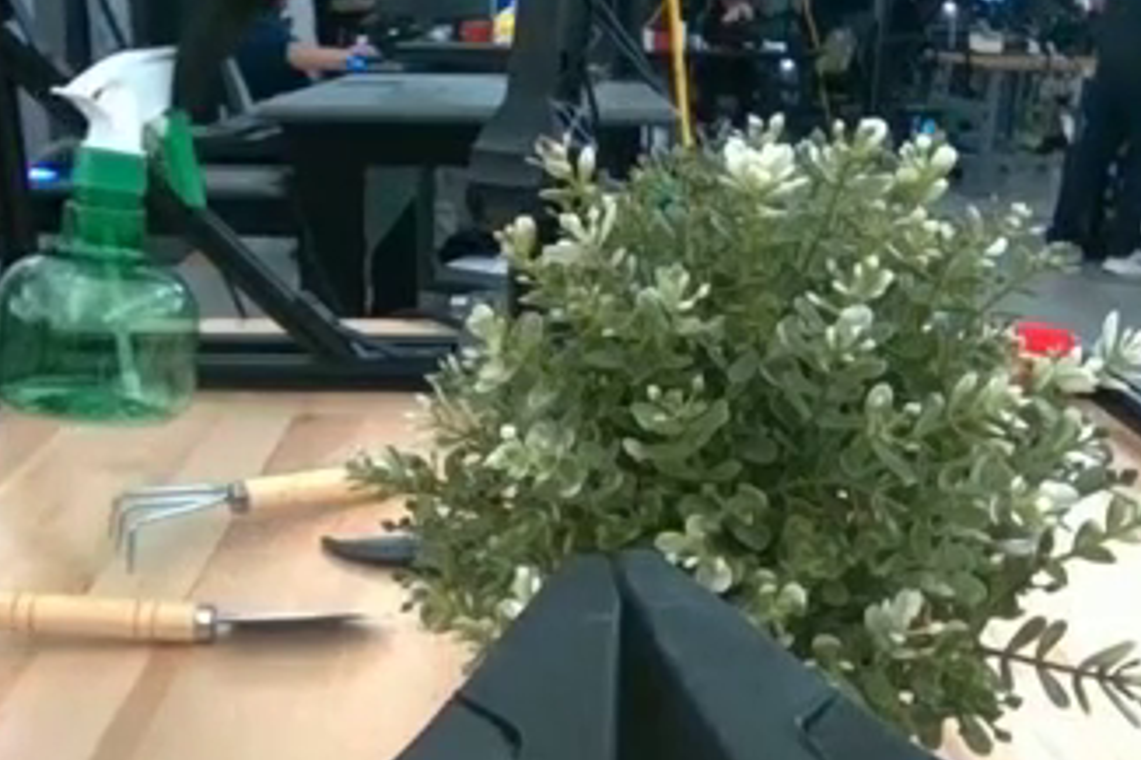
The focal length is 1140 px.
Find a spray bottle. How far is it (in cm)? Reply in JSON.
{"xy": [99, 327], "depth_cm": 47.3}
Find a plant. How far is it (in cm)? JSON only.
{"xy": [750, 397], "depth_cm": 24.5}
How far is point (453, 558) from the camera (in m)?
0.277
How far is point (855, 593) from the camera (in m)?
0.240
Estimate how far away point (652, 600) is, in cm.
9.2
